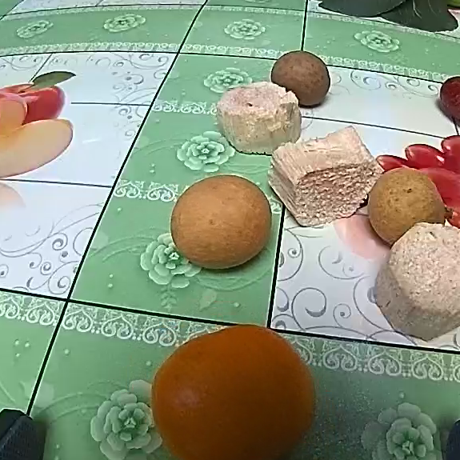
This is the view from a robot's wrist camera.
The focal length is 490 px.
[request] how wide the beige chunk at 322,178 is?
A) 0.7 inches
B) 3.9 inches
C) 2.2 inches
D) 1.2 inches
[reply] D) 1.2 inches
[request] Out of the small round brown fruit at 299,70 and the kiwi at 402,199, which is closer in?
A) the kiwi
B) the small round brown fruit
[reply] A) the kiwi
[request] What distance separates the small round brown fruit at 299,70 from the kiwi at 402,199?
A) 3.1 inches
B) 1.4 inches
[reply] A) 3.1 inches
